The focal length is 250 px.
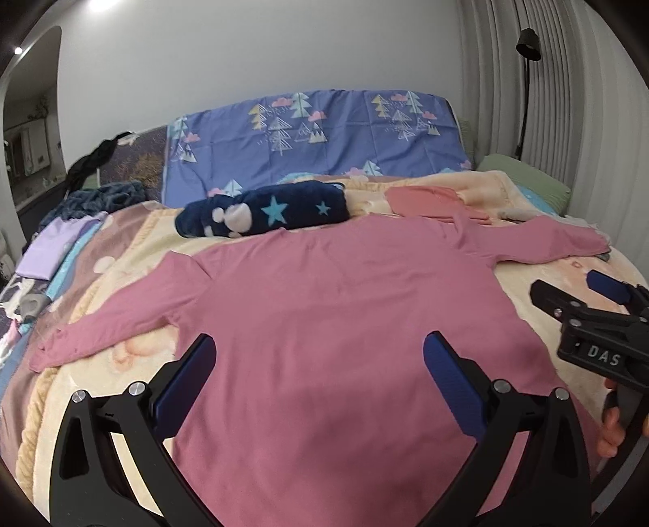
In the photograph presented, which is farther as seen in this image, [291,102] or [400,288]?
[291,102]

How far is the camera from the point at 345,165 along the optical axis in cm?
103.7

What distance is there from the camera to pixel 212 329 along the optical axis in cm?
25.1

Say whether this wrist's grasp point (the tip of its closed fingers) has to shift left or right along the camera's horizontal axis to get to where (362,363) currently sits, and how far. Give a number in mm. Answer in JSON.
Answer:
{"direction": "right", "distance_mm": 39}

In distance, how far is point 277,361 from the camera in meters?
0.22

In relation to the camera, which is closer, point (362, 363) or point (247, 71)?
point (362, 363)

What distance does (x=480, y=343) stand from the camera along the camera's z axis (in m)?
0.21

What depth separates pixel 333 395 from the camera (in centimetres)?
18.8

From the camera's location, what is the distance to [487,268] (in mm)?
290

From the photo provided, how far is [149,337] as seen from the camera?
0.24m

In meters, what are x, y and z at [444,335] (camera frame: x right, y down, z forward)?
(0.128, 0.074, 0.228)

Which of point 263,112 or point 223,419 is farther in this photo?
point 263,112

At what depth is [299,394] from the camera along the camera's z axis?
0.625 ft

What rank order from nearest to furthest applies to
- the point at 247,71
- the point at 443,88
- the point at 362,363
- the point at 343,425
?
the point at 343,425 < the point at 362,363 < the point at 247,71 < the point at 443,88

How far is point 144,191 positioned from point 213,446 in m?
1.20

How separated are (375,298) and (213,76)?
1.32 meters

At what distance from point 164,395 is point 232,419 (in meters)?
0.14

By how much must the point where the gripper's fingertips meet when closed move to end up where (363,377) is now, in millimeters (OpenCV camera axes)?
(38, 64, 70)

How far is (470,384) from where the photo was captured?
0.07 metres

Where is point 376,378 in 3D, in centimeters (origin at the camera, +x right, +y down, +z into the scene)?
(4.9, 10.0, 19.8)

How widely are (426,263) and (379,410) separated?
0.730 ft

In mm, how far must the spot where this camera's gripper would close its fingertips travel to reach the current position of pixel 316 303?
153

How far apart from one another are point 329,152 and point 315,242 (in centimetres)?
77.9

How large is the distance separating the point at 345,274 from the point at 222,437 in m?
0.24

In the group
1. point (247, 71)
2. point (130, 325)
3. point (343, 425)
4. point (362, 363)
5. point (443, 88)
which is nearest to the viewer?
point (343, 425)

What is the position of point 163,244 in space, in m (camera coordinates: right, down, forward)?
(-0.361, -0.045, 0.491)

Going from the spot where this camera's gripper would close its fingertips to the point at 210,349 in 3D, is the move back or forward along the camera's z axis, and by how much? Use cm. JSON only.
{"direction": "back", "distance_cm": 2.8}
